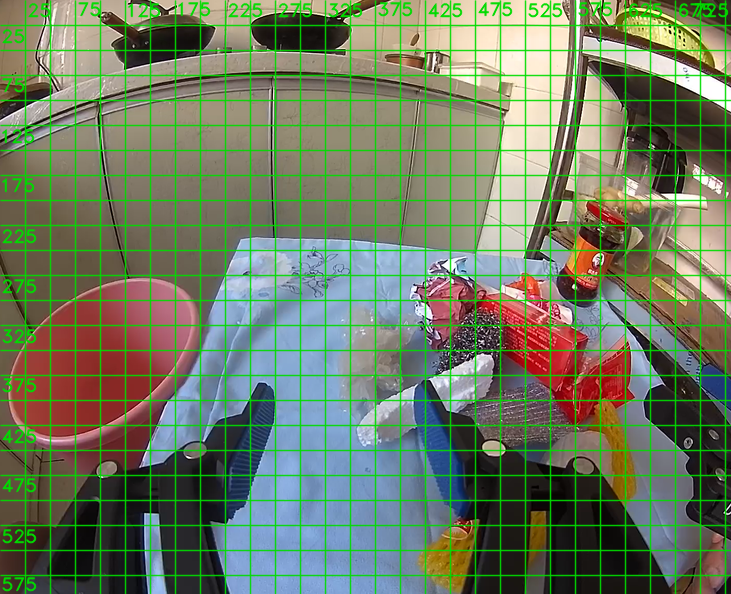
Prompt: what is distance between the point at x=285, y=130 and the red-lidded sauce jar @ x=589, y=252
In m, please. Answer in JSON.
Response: {"estimate_m": 0.647}

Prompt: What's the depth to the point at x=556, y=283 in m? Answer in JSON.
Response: {"estimate_m": 0.398}

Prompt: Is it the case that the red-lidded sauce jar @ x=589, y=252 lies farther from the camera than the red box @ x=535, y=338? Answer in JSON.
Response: {"estimate": true}

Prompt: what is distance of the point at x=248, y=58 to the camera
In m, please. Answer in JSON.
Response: {"estimate_m": 0.494}

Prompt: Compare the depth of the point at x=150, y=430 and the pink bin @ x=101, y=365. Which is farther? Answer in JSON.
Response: {"estimate": "pink bin @ x=101, y=365"}

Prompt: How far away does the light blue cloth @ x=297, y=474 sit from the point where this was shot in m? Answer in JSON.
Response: {"estimate_m": 0.168}

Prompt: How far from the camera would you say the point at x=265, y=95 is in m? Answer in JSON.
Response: {"estimate_m": 0.573}

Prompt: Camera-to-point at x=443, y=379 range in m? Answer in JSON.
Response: {"estimate_m": 0.194}

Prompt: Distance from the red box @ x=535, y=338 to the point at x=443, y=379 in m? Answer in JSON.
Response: {"estimate_m": 0.087}

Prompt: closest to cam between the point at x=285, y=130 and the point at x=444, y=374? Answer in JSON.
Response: {"estimate": "point at x=444, y=374"}

